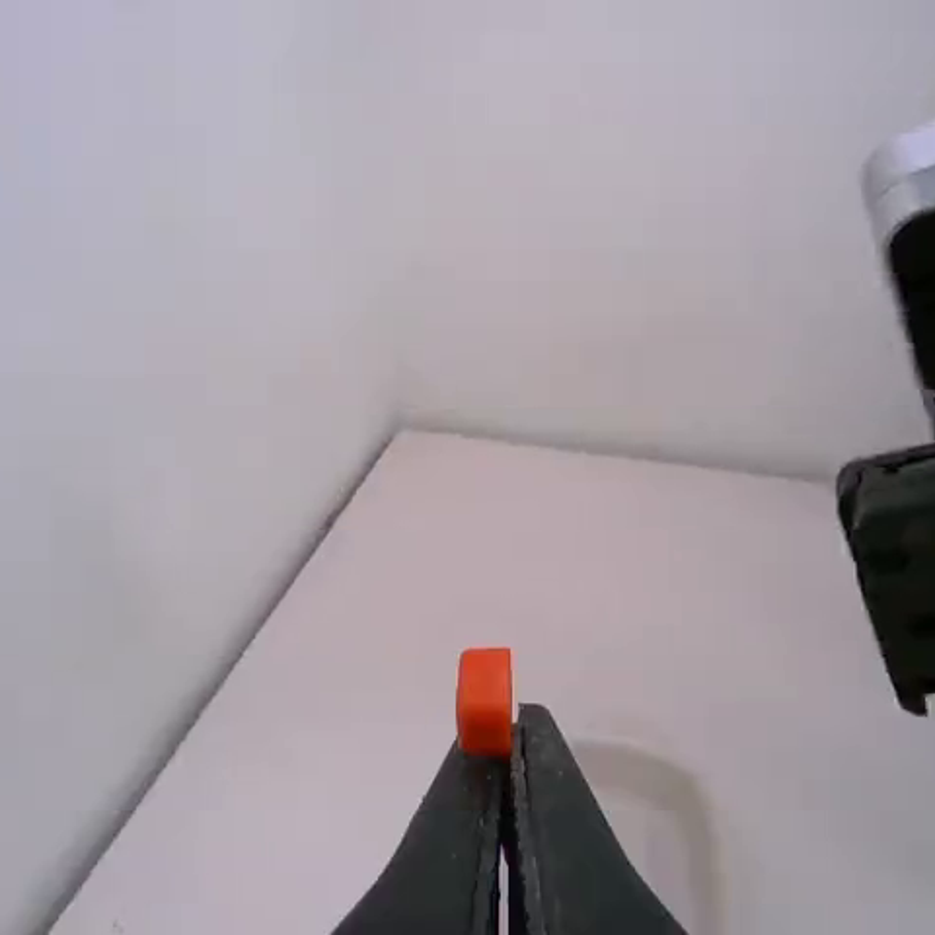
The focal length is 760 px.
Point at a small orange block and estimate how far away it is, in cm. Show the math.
Location: (484, 698)
Edge pixels: (486, 647), (486, 754)
Apparent size = 754 - 647 = 107 px
Real size ≈ 1.1 cm
Depth = focal length * real size / apparent size = 760 * 1.1 / 107 = 7.8 cm
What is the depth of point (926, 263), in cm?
11.5
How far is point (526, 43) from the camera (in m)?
0.80
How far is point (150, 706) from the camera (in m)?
0.55
